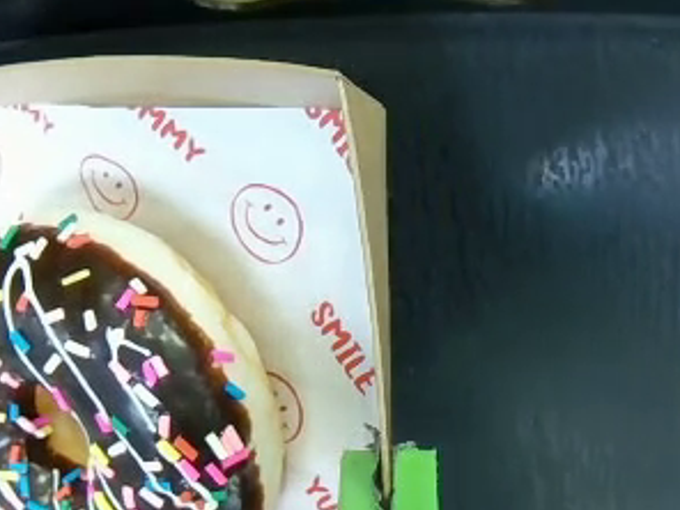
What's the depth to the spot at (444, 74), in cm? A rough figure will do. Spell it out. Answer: twenty centimetres
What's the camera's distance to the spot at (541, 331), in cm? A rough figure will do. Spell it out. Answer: twenty-one centimetres
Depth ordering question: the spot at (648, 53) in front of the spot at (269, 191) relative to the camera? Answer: no
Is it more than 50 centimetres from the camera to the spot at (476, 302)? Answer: no
